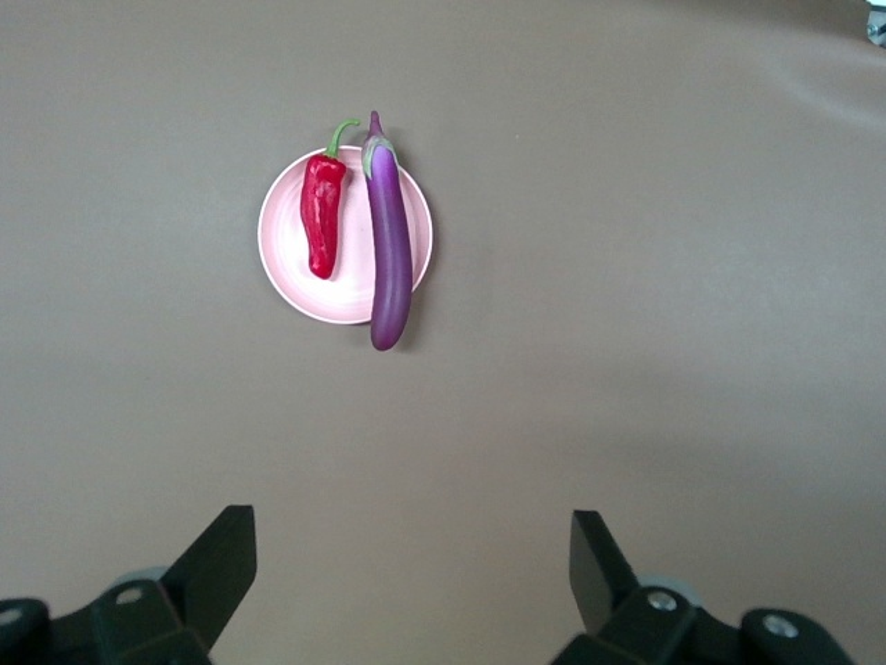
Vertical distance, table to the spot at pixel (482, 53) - 0.0 centimetres.
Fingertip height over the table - 47.1 centimetres.
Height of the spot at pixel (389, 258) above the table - 7.1 centimetres.
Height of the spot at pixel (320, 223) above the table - 3.7 centimetres.
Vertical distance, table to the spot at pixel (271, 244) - 1.6 centimetres.
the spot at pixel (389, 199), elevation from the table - 7.0 centimetres.
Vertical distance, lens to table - 63.0 centimetres.
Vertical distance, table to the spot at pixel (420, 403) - 0.0 centimetres.
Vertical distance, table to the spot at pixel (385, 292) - 6.9 centimetres.
